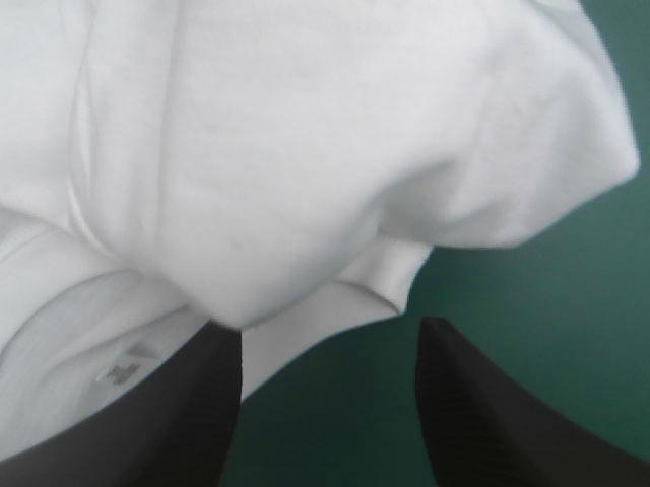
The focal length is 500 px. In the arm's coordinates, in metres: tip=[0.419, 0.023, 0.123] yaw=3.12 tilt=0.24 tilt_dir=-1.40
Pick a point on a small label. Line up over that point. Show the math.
Small label: at (122, 370)
Where the gripper would land: (333, 307)
Error right in the picture: about -0.064 m
Error up in the picture: about -0.019 m
Picture right, in the arm's axes = (cos(yaw), sin(yaw)) = (cos(3.12), sin(3.12)) = (-1.000, 0.022)
Picture up, in the arm's axes = (-sin(yaw), cos(yaw)) = (-0.022, -1.000)
Move = error right * picture right + error up * picture up = -0.064 * (-1.000, 0.022) + (-0.019) * (-0.022, -1.000) = (0.064, 0.018) m
Goal = tip + move = (0.419, 0.023) + (0.064, 0.018) = (0.483, 0.041) m
Distance to move = sqrt(0.064^2 + 0.018^2) = 0.066 m
Lined up before moving (within 0.02 m)? 0.066 >= 0.02, so no
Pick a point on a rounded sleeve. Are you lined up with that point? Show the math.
Rounded sleeve: at (508, 142)
Where the gripper would land: (333, 307)
Error right in the picture: about 0.038 m
Error up in the picture: about 0.051 m
Picture right, in the arm's axes = (cos(yaw), sin(yaw)) = (cos(3.12), sin(3.12)) = (-1.000, 0.022)
Picture up, in the arm's axes = (-sin(yaw), cos(yaw)) = (-0.022, -1.000)
Move = error right * picture right + error up * picture up = 0.038 * (-1.000, 0.022) + 0.051 * (-0.022, -1.000) = (-0.039, -0.050) m
Goal = tip + move = (0.419, 0.023) + (-0.039, -0.050) = (0.380, -0.027) m
Distance to move = sqrt((-0.039)^2 + (-0.050)^2) = 0.063 m
Lined up (within 0.02 m)? 0.063 >= 0.02, so no
